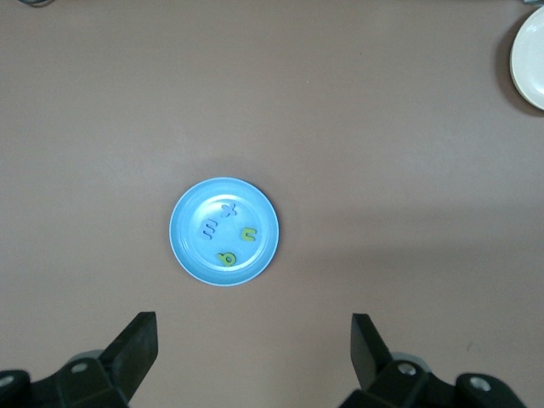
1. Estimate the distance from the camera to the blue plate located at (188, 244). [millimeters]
The blue plate located at (188, 244) sits about 615 millimetres away.
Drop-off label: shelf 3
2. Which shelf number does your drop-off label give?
Shelf 3
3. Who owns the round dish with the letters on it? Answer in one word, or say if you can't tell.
Unknown
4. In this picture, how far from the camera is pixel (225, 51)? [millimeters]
Its depth is about 605 millimetres.
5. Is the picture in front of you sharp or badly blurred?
Fairly sharp
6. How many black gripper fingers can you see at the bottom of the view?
Two
